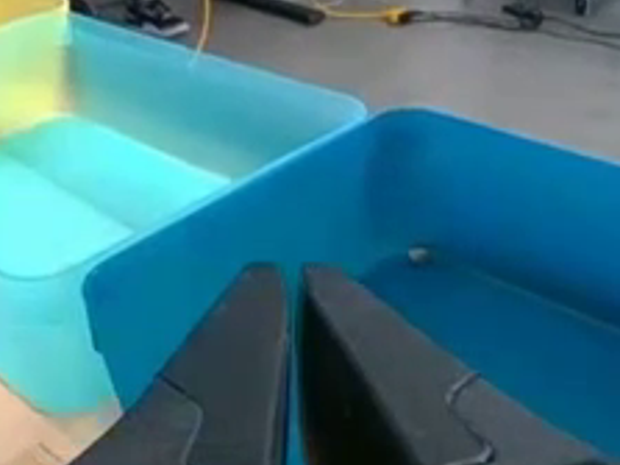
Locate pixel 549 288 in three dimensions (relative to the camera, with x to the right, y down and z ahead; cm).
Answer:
(9.8, 2.2, 39.7)

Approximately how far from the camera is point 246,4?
3398 millimetres

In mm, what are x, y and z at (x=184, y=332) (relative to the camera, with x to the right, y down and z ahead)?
(-47, 37, 337)

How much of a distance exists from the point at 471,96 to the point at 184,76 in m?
2.246

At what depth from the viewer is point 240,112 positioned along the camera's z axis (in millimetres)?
471

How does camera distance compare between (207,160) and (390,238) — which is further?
(207,160)

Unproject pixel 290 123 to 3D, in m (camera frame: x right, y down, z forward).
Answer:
(-0.011, -0.054, 0.450)

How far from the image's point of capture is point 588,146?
92.99 inches

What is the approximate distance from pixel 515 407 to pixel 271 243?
0.962 ft

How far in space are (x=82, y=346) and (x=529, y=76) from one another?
2.624 m

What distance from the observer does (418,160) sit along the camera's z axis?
413 mm

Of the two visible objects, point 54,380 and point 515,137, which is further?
point 515,137

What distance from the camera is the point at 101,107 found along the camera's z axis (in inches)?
21.58

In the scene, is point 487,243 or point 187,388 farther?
point 487,243

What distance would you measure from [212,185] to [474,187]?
14.9 centimetres

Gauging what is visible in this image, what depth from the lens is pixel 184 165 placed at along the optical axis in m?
0.505

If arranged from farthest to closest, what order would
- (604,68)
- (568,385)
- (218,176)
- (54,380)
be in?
1. (604,68)
2. (218,176)
3. (568,385)
4. (54,380)

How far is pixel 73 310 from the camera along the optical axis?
299 mm

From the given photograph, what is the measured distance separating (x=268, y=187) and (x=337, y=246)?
6.1cm

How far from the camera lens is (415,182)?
0.419 meters

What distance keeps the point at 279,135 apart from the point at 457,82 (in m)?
2.357

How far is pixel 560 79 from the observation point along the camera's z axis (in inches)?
108.47

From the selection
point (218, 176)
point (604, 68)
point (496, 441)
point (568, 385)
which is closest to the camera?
point (496, 441)
